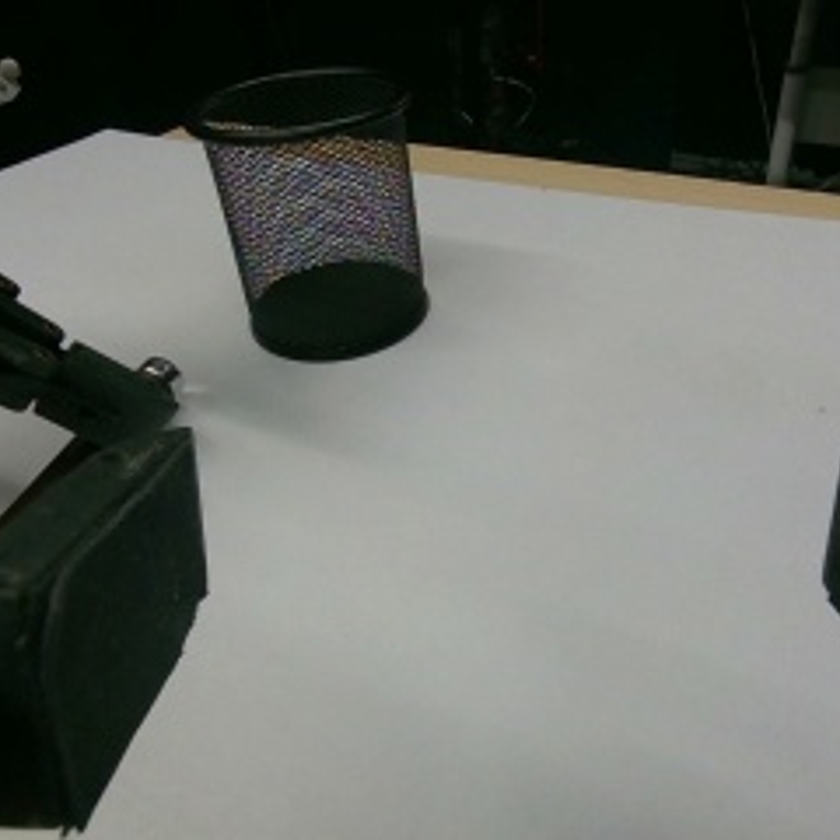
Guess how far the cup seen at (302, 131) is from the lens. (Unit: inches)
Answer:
The cup seen at (302, 131) sits about 10.4 in away.
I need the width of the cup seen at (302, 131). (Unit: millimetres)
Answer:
Roughly 74 mm.
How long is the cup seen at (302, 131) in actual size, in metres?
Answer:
Looks like 0.125 m.
